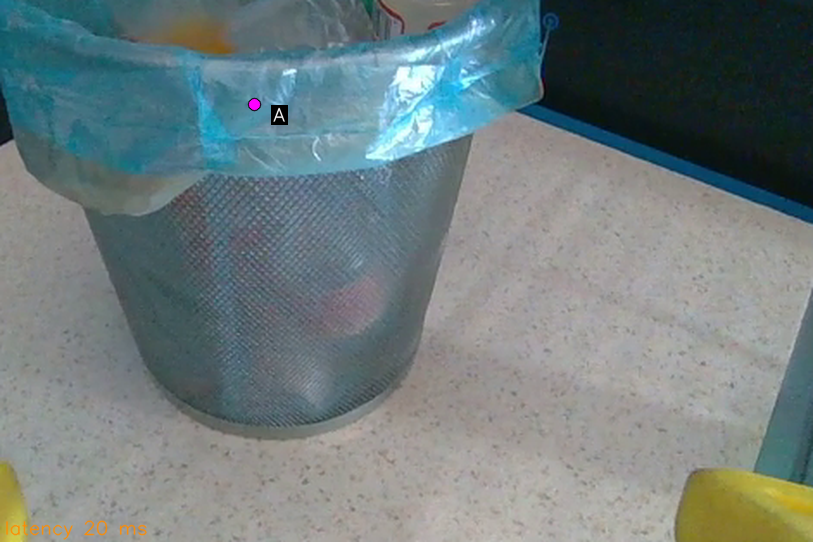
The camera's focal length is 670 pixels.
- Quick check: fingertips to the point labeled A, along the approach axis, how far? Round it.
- 16 cm
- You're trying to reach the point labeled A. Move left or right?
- Left
